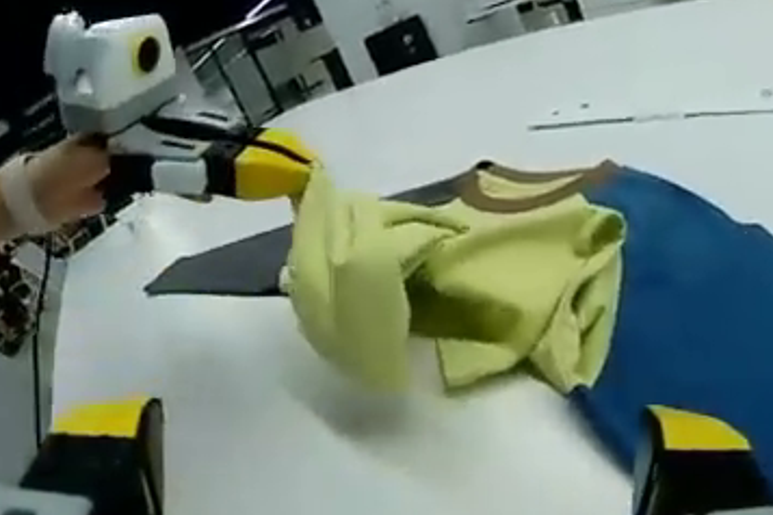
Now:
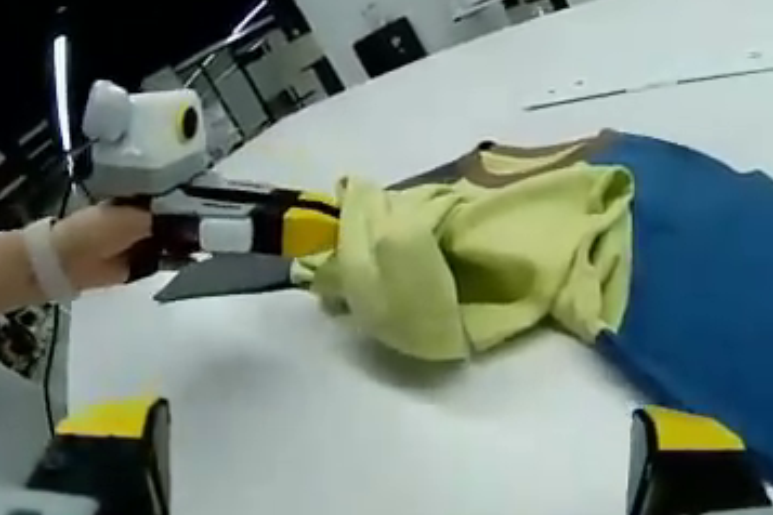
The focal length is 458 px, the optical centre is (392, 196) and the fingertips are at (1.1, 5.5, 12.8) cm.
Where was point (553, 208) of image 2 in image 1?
[541, 249]
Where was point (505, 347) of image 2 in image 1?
[480, 387]
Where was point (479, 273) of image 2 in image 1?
[461, 309]
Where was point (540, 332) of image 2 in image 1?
[517, 376]
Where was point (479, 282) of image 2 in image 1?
[460, 318]
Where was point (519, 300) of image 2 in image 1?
[499, 341]
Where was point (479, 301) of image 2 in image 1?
[458, 337]
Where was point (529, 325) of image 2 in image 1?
[506, 368]
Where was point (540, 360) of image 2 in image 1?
[516, 405]
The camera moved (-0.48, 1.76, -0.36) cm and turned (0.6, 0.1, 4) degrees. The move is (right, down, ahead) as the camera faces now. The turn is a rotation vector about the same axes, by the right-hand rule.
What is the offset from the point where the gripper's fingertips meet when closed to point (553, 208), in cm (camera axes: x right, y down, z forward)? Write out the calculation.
In image 1: (541, 249)
Lens distortion: small
Corrected for the turn = (541, 249) rotated by (-0.6, -0.1, -4) degrees = (544, 243)
Shift in y = 243 - 208 = 35 px
Pixels from centre = 243 - 196 = 47 px
Depth = (focal length * move down - pixels from centre * move ahead) / shift = (458 * 1.76 - 47 * (-0.36)) / 35 = (806.08 - (-16.92)) / 35 = 823 / 35 = 23.5 cm
Right of the camera ~ 8.6 cm
Down from the camera ~ 0.7 cm
Offset = (right, down, depth) - fingertips = (8.6, 0.7, 23.5) - (1.1, 5.5, 12.8) = (7.5, -4.8, 10.7) cm
Between the fingers? no
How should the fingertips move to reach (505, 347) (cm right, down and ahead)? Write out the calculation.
In image 1: (480, 387)
Lens distortion: too large to triangulate
Estimated depth ~ 19.8 cm
Right of the camera ~ 5.2 cm
Down from the camera ~ 7.0 cm
Offset = (right, down, depth) - fingertips = (5.2, 7.0, 19.8) - (1.1, 5.5, 12.8) = (4.1, 1.5, 7.0) cm
Between the fingers? no
